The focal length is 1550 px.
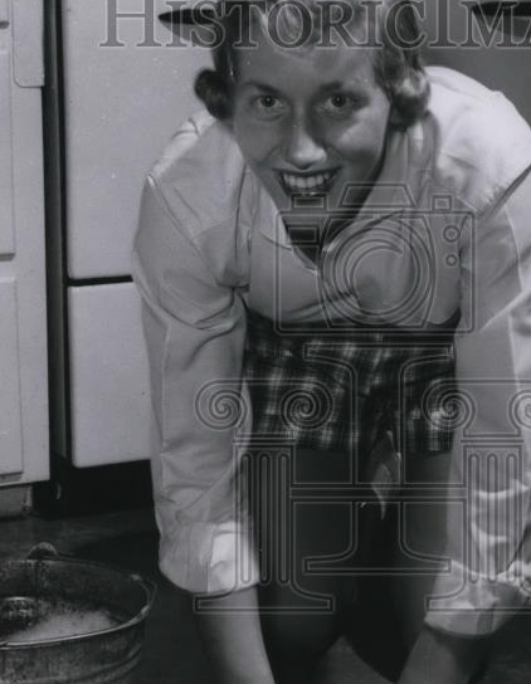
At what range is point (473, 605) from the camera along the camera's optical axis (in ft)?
4.18

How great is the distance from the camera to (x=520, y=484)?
4.13 feet

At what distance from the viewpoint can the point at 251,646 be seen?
1304mm

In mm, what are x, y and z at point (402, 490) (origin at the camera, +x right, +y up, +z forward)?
(119, -130, 1347)

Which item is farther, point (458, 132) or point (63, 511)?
point (63, 511)

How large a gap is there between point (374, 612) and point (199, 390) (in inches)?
9.5

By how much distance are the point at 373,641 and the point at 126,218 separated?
57 cm

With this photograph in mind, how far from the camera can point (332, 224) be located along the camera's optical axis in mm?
1249

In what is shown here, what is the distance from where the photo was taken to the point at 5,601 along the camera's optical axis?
51.6 inches

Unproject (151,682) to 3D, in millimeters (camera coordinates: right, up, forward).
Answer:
(-98, -294, 1323)

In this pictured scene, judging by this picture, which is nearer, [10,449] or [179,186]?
[179,186]

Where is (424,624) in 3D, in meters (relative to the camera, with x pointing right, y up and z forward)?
(0.13, -0.24, 1.29)

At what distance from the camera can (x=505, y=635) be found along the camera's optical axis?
141cm

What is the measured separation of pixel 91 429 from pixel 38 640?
455 millimetres

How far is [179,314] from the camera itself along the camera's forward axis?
4.22ft

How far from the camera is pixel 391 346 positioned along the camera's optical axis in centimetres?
133

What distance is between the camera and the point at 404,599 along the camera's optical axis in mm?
1277

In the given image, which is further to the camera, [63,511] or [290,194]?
[63,511]

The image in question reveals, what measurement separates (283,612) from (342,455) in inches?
6.4

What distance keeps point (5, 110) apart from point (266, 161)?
0.51 meters

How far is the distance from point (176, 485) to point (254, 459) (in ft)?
0.27
